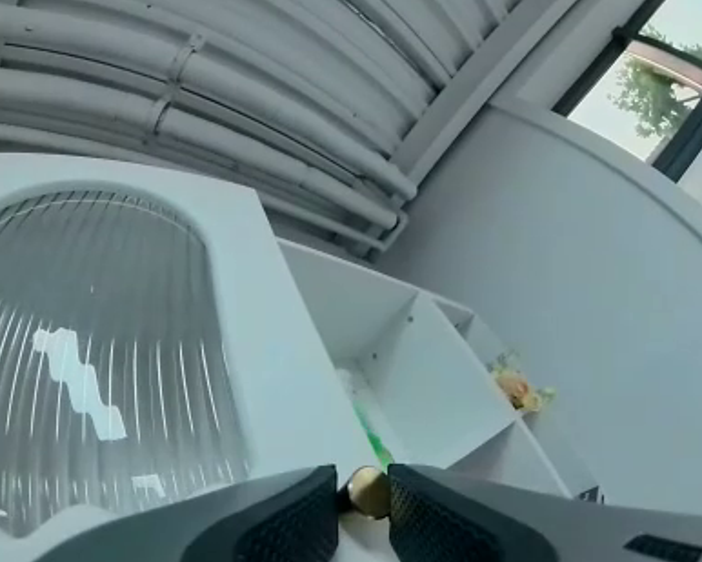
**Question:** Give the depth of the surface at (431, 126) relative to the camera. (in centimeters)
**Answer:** Roughly 133.6cm.

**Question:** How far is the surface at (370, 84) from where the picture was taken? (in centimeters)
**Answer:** 122.6cm.

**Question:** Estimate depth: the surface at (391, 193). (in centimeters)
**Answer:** I'd say 120.7cm.

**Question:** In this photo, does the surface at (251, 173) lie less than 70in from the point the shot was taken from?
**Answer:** Yes

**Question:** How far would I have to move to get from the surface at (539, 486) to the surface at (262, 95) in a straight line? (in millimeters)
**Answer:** Best guess: 1111mm.

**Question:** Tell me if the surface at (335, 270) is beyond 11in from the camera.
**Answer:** Yes

